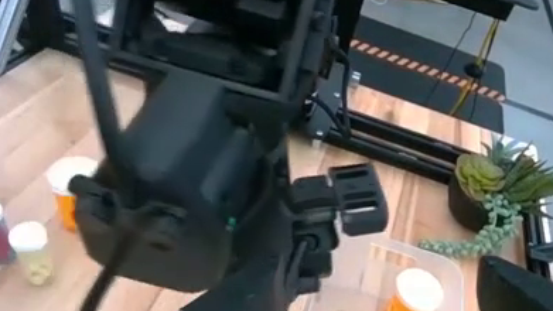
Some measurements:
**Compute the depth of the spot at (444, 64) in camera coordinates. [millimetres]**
Close to 2739 mm.

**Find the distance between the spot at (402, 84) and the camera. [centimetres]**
Approximately 248 cm.

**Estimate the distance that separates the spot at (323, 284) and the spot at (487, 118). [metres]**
I'd say 2.22 m.

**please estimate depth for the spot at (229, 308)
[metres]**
Maybe 0.08 m.

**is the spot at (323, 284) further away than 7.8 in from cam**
Yes

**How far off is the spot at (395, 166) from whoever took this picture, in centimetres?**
That's 64 cm.

